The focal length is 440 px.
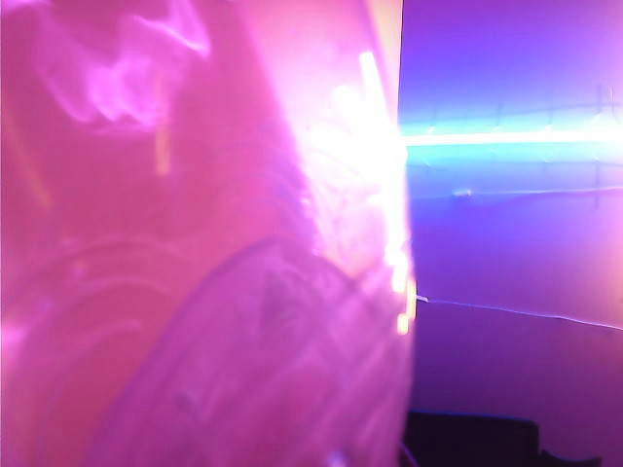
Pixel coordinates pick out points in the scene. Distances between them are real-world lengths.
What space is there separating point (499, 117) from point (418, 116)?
290mm

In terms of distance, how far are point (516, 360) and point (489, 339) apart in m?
0.11

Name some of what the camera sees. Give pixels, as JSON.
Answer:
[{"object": "bottle", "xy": [196, 244]}]

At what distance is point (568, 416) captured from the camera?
152.2cm

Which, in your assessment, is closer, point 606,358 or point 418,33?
point 606,358

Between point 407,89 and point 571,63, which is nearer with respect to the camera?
point 571,63

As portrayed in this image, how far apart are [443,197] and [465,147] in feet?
0.66

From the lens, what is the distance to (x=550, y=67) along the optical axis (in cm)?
150.6

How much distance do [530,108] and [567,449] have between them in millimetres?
1181

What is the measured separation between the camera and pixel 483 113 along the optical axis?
5.253ft

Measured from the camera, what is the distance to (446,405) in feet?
5.51

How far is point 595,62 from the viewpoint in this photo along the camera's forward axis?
57.09 inches

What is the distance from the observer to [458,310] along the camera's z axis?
1655 millimetres

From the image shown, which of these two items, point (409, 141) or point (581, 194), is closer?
point (581, 194)

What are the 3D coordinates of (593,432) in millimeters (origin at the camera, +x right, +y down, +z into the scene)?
(930, 675, 1491)

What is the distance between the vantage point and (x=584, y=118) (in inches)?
58.04

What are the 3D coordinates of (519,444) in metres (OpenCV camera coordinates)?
(0.587, 0.616, 1.291)

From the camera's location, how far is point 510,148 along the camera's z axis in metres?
1.58
